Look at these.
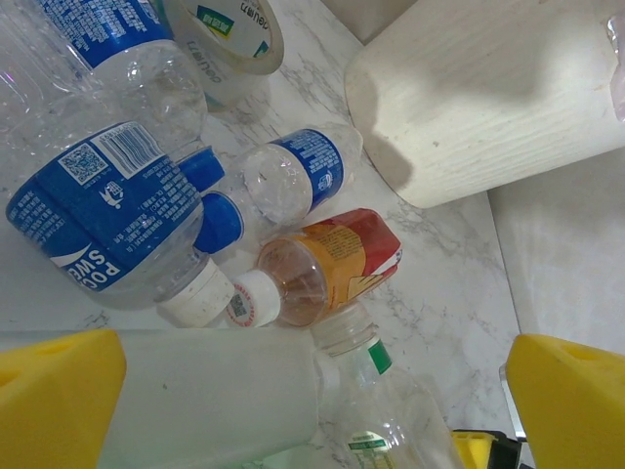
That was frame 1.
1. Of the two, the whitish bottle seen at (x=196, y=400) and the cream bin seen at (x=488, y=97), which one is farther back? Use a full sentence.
Depth comparison of the whitish bottle seen at (x=196, y=400) and the cream bin seen at (x=488, y=97): the farther is the cream bin.
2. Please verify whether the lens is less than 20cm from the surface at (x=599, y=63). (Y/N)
N.
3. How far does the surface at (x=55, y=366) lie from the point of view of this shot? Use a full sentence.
The surface at (x=55, y=366) has a depth from the camera of 7.4cm.
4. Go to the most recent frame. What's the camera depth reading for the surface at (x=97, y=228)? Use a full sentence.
The camera sees the surface at (x=97, y=228) at a depth of 13.9cm.
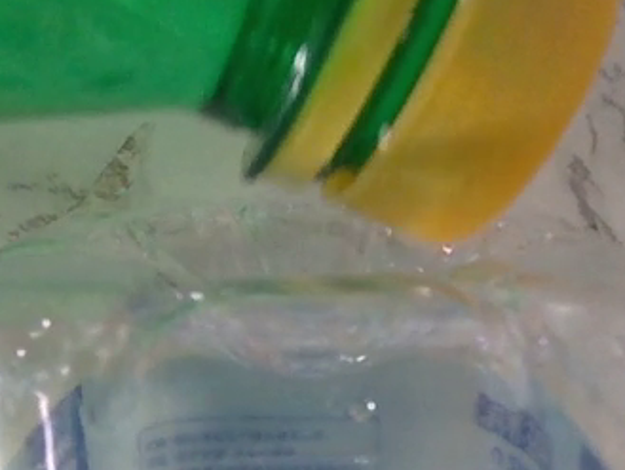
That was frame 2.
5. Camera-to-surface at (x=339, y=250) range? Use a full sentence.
The depth of the surface at (x=339, y=250) is 9.8cm.
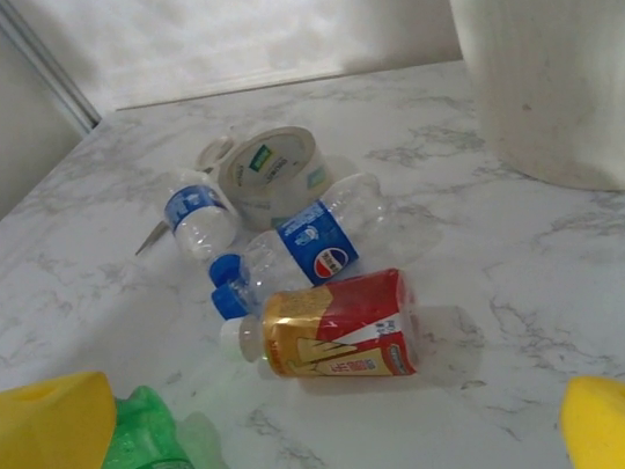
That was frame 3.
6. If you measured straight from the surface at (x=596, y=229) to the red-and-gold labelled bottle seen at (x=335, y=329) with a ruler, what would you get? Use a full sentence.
Taking depth into account, the surface at (x=596, y=229) and the red-and-gold labelled bottle seen at (x=335, y=329) are 19.9cm apart.
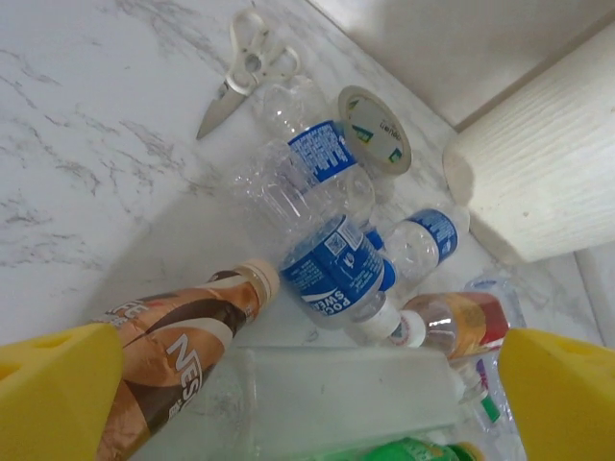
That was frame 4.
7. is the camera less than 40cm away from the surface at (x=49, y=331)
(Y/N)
Y.
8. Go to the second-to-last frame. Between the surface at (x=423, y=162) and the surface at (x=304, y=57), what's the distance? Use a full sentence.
Measured point to point, the surface at (x=423, y=162) and the surface at (x=304, y=57) are 27.9cm apart.
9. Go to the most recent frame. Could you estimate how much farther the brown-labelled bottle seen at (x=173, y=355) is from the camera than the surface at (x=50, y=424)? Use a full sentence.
How much farther the brown-labelled bottle seen at (x=173, y=355) is than the surface at (x=50, y=424) from the camera: 8.9cm.
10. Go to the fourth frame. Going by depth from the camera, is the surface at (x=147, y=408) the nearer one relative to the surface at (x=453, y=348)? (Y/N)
Y.
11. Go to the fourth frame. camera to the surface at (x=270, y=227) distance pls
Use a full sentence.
From the look of it, the surface at (x=270, y=227) is 25.2cm from the camera.
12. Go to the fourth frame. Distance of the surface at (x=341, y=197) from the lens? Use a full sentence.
The surface at (x=341, y=197) sits 29.5cm from the camera.
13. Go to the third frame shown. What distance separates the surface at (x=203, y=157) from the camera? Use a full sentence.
Relative to the camera, the surface at (x=203, y=157) sits at a depth of 57.6cm.
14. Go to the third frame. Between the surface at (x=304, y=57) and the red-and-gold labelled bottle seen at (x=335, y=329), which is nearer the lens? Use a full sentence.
When the red-and-gold labelled bottle seen at (x=335, y=329) and the surface at (x=304, y=57) are compared by distance to the camera, the closer is the red-and-gold labelled bottle seen at (x=335, y=329).
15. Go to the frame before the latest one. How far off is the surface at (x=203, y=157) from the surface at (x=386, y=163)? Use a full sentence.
The distance separating the surface at (x=386, y=163) and the surface at (x=203, y=157) is roughly 25.0cm.
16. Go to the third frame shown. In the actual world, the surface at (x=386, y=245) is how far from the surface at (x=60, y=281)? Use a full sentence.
A string stretched from the surface at (x=386, y=245) to the surface at (x=60, y=281) would measure 37.0cm.
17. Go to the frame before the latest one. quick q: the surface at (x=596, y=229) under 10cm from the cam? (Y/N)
N.
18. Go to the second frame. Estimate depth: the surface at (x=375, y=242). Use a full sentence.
The depth at the surface at (x=375, y=242) is 9.8cm.
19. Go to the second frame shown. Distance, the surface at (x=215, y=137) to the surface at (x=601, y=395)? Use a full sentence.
A string stretched from the surface at (x=215, y=137) to the surface at (x=601, y=395) would measure 6.6cm.
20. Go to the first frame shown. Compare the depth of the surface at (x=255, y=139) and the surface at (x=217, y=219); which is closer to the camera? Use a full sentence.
Comparing the surface at (x=255, y=139) and the surface at (x=217, y=219), the smaller distance from the camera belongs to the surface at (x=217, y=219).
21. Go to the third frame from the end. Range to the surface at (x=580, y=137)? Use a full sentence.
The surface at (x=580, y=137) lies at roughly 10.1cm from the camera.
